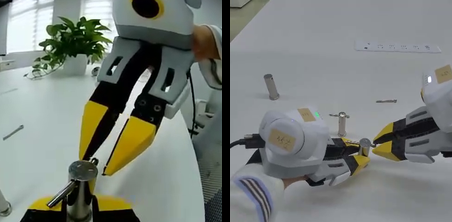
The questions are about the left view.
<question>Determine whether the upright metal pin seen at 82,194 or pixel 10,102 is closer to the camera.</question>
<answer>upright metal pin seen at 82,194</answer>
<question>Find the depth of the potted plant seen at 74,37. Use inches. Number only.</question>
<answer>28.3</answer>
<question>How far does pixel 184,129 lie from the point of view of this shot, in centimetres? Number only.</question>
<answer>35.4</answer>
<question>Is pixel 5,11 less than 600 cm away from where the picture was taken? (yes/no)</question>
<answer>yes</answer>
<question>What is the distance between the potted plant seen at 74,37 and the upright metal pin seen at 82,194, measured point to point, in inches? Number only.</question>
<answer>31.0</answer>
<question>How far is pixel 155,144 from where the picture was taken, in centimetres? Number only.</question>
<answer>26.1</answer>
